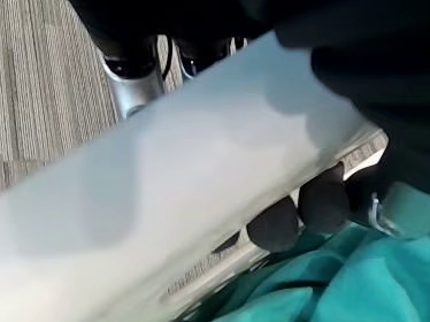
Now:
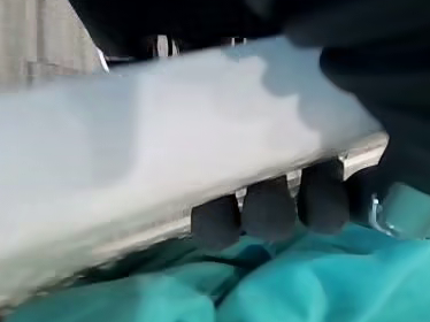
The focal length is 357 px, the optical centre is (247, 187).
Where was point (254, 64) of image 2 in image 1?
moved
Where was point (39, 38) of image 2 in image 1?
[13, 138]
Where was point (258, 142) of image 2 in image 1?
moved
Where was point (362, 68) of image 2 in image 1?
on the gripper
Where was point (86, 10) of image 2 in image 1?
on the gripper
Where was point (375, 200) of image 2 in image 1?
on the gripper
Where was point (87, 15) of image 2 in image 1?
on the gripper
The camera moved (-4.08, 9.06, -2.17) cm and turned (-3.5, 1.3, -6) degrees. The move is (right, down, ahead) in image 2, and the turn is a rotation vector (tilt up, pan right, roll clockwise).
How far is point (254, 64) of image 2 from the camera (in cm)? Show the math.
Same point in image 1: it moved, so can't triangulate
Depth by eye ≈ 6.8 cm
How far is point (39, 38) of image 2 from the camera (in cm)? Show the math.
Same point in image 1: (13, 138)
Lens distortion: small
With the camera's turn undone = (13, 138) rotated by (3.5, -1.3, 6) degrees = (6, 89)
Shift in y = 89 − 38 = 51 px
Pixels from centre = 89 − 187 = -98 px
Depth = (focal length × move down − pixels from centre × move ahead) / shift = (357 × 9.06 − (-98) × (-2.17)) / 51 = (3234.42 − 212.66) / 51 = 3021.76 / 51 = 59.3 cm
